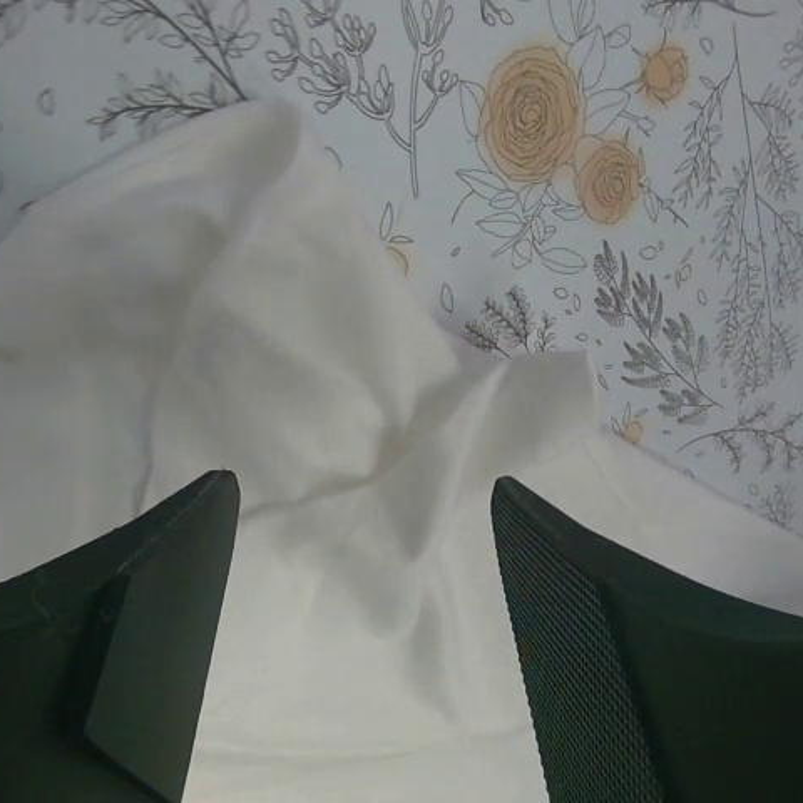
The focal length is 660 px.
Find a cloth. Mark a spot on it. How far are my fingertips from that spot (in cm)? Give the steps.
Where the fingertips would meet: at (358, 487), depth ≈ 14.9 cm
Cloth: at (198, 310), depth ≈ 17.5 cm
Ahead = object depth - fingertip depth = 17.5 - 14.9 = 2.6 cm
Right of the fingertips ≈ -4.3 cm
Down from the fingertips ≈ -4.4 cm
Total distance = √(ahead² + right² + down²) = √(2.6² + (-4.3)² + (-4.4)²) = 6.7 cm
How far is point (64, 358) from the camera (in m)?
0.17
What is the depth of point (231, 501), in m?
0.14
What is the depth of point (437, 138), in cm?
19.0
